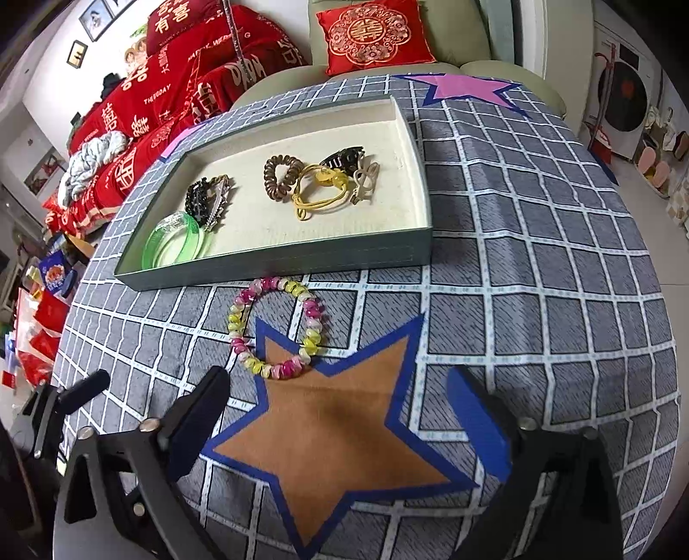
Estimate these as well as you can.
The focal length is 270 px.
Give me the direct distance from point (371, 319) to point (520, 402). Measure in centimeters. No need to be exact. 10
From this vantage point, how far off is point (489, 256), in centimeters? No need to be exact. 15
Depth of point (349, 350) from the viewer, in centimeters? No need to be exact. 15
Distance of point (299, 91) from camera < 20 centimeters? no
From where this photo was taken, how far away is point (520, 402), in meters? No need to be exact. 0.11
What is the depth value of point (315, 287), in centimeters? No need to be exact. 17
